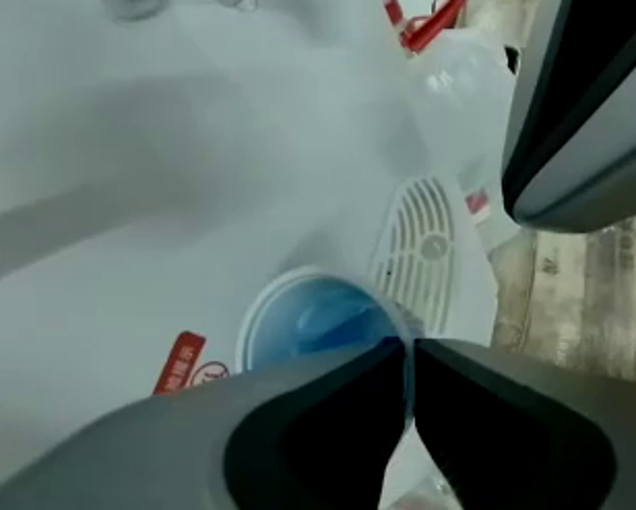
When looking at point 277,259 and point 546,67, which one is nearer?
point 546,67

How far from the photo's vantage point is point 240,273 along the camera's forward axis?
0.137 meters

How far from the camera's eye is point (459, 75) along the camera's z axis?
11.98 inches

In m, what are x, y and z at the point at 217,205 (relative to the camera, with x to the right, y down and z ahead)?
(-0.039, -0.018, 0.123)

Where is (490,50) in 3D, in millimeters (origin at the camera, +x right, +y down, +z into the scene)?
(211, -260, 300)

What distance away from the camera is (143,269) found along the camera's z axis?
0.107 m

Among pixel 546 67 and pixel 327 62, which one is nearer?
pixel 546 67

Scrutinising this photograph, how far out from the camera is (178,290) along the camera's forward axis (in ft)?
0.388

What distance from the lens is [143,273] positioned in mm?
108

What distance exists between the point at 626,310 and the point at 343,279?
597 mm

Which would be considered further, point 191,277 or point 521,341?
point 521,341

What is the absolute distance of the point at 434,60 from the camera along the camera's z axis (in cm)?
29.2

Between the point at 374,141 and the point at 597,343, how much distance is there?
55.4cm

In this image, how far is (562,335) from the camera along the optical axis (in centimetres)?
45.5

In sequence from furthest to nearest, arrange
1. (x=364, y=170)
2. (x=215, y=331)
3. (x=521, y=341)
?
1. (x=521, y=341)
2. (x=364, y=170)
3. (x=215, y=331)

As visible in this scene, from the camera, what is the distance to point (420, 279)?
197mm

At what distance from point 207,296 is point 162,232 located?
0.031m

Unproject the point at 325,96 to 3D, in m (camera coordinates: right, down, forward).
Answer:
(0.001, -0.082, 0.150)

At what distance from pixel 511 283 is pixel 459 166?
0.314 m

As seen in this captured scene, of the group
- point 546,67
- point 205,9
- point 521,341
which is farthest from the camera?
point 521,341

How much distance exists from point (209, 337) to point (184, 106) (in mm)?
88

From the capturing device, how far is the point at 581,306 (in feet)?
1.465

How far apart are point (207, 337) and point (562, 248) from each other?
635mm
